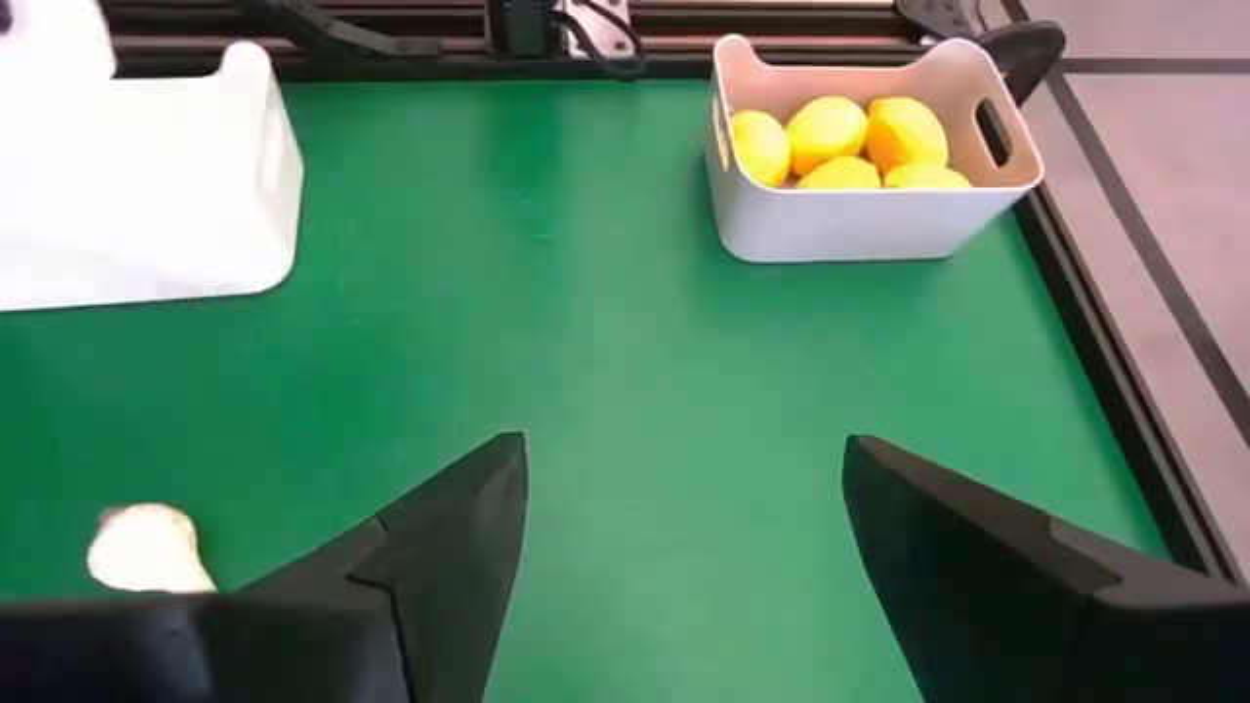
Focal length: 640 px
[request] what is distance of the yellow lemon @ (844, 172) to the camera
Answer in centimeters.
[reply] 42.5
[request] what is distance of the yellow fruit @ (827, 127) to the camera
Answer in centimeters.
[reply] 43.9
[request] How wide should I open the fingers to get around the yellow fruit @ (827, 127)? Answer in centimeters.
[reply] 5.6
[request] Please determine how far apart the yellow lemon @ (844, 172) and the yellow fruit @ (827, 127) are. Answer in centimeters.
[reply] 3.9
